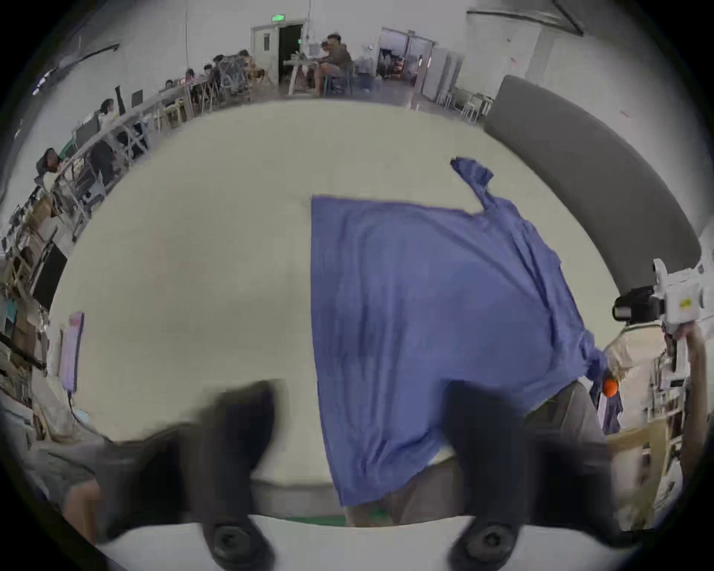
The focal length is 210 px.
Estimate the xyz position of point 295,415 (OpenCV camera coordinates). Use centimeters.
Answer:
(-6.8, 14.2, 19.9)

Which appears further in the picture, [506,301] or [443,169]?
[443,169]

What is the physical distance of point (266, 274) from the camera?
0.915 feet

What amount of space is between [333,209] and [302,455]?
37.0cm

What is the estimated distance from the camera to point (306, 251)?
1.006 feet

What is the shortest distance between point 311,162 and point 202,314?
16.27 inches

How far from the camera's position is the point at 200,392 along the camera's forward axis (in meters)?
0.19

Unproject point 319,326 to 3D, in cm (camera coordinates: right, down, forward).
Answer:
(-4.6, 4.9, 25.3)

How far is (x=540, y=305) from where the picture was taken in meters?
0.30

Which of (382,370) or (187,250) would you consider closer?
(382,370)

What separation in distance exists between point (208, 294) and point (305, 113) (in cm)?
88.3

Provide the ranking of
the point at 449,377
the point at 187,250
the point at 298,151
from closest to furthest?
the point at 449,377, the point at 187,250, the point at 298,151

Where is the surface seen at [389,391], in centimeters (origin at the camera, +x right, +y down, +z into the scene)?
(3.7, 12.0, 22.2)

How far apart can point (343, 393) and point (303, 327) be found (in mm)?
91

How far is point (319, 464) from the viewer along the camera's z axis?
0.572 ft

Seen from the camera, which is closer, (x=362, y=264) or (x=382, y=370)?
(x=382, y=370)

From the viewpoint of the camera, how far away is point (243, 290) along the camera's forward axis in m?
0.26

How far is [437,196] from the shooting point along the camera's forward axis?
43.2 cm

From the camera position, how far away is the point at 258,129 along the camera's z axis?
57.7cm

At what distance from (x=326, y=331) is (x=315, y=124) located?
2.457 feet

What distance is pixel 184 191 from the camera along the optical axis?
36.5 cm

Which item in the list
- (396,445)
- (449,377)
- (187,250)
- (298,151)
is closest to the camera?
(396,445)

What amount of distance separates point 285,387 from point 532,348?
1.225 ft
